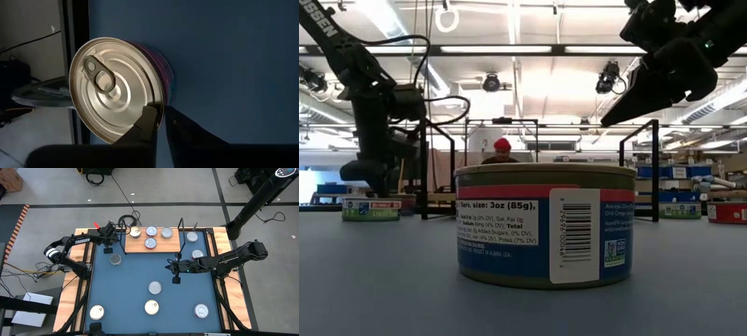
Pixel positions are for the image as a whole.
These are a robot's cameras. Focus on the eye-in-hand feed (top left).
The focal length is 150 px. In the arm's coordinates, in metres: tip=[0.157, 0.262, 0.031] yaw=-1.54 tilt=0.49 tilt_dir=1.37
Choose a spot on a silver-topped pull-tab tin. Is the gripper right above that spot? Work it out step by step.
Silver-topped pull-tab tin: at (114, 88)
Spot straight below the gripper: (177, 99)
Gap right in the image: about -0.039 m
Gap up in the image: about 0.014 m
Image right, in the arm's axes = (cos(yaw), sin(yaw)) = (cos(-1.54), sin(-1.54)) = (0.031, -1.000)
Image up, in the arm's axes = (-sin(yaw), cos(yaw)) = (1.000, 0.031)
Move = gap right * image right + gap up * image up = -0.039 * (0.031, -1.000) + 0.014 * (1.000, 0.031) = (0.013, 0.039) m
Goal = tip + move = (0.157, 0.262) + (0.013, 0.039) = (0.170, 0.301) m
Length of the move = sqrt(0.013^2 + 0.039^2) = 0.041 m
Lined up (within 0.02 m)? 0.041 >= 0.02, so no
